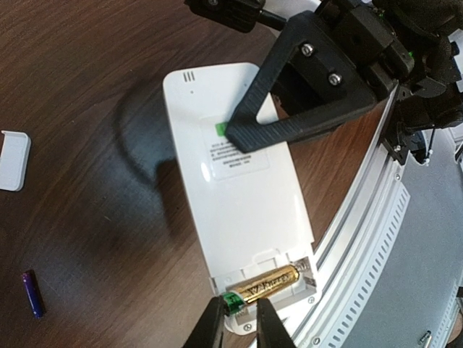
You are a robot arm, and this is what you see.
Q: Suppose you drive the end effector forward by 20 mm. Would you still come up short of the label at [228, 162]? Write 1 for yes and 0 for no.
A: 1
